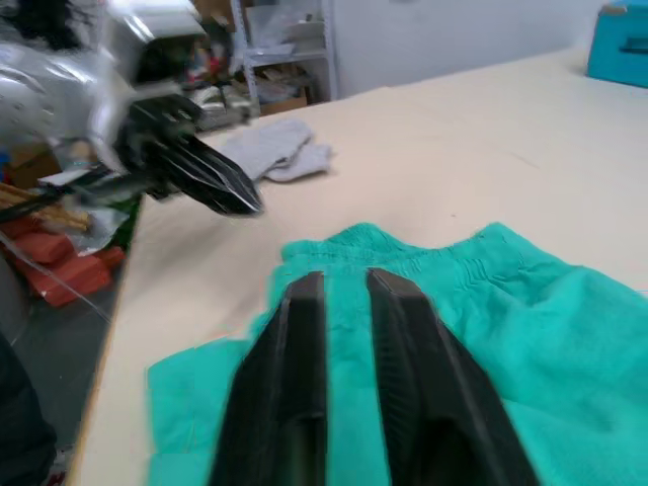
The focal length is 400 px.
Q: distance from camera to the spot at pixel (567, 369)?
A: 172 mm.
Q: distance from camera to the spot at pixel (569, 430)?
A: 149 mm.
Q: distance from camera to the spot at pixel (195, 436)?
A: 175 mm.
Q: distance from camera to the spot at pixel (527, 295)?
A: 212 mm.
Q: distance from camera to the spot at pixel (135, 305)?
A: 294 mm.
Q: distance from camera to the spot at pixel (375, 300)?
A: 87 mm.
